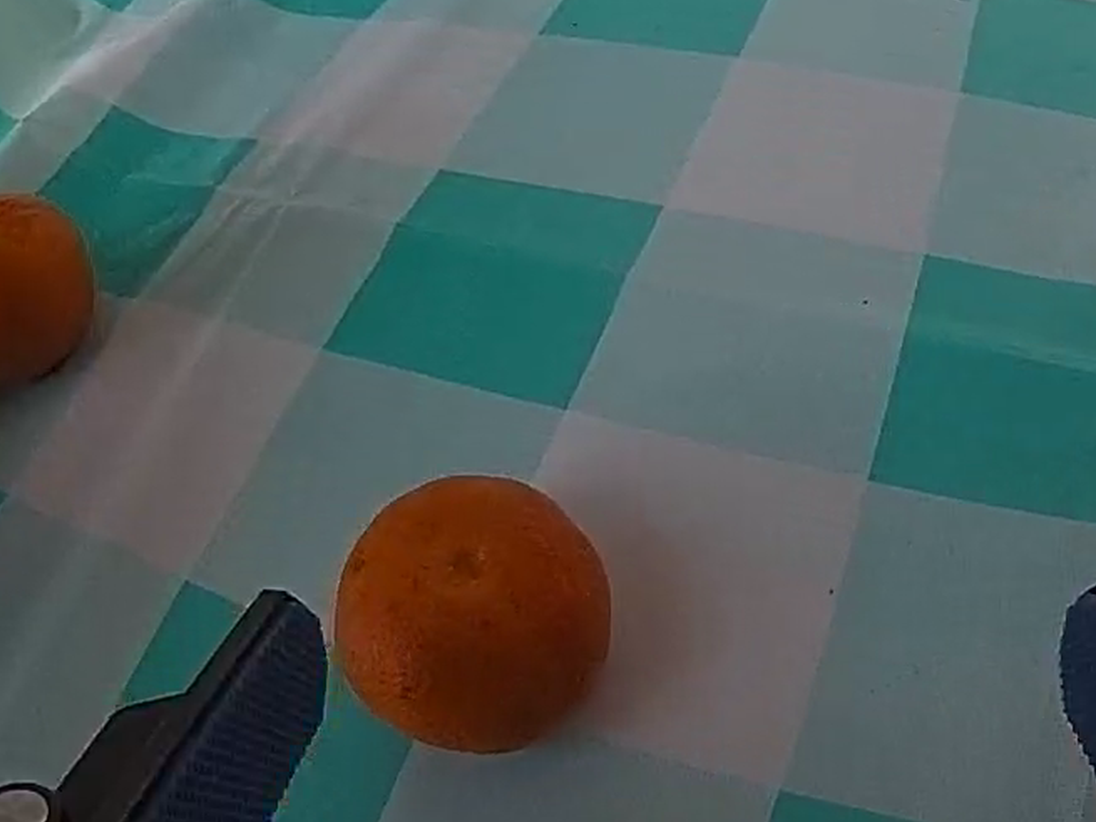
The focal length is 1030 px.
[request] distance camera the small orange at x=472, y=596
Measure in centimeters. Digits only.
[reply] 13.2
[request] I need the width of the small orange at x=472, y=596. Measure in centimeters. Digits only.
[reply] 3.8
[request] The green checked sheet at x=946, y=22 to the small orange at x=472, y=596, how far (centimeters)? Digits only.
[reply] 20.0
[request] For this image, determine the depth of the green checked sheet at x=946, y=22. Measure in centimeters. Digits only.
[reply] 26.2
